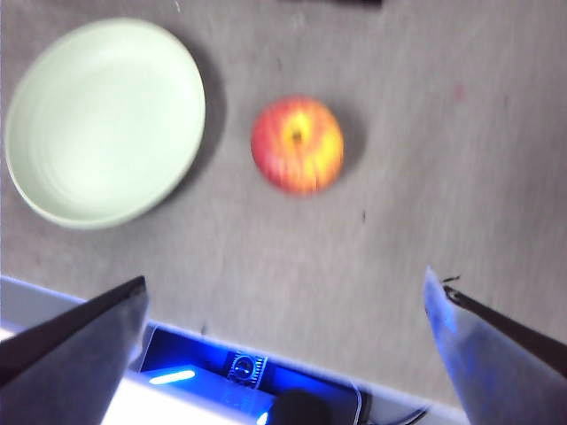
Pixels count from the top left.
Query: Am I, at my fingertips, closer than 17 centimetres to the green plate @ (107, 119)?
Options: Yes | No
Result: No
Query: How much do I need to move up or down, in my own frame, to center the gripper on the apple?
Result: up: 1.3 centimetres
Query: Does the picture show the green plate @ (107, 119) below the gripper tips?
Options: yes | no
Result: no
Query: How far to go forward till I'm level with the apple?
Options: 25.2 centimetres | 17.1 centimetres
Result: 17.1 centimetres
